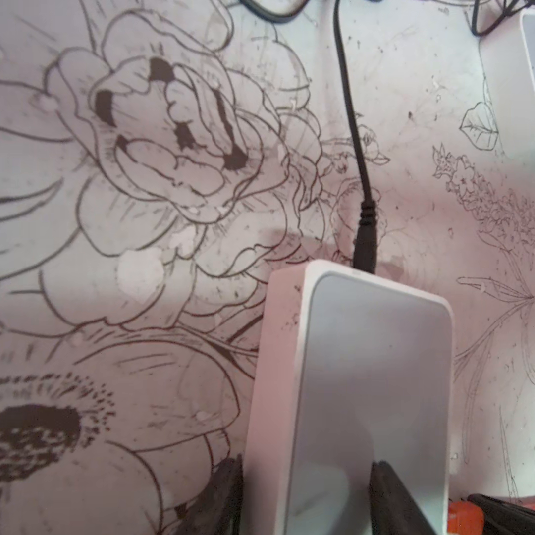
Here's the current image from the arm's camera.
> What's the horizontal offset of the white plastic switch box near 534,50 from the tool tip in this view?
12.8 centimeters right
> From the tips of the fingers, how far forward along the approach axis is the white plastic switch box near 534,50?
15.4 centimeters
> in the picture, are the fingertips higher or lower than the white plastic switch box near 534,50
lower
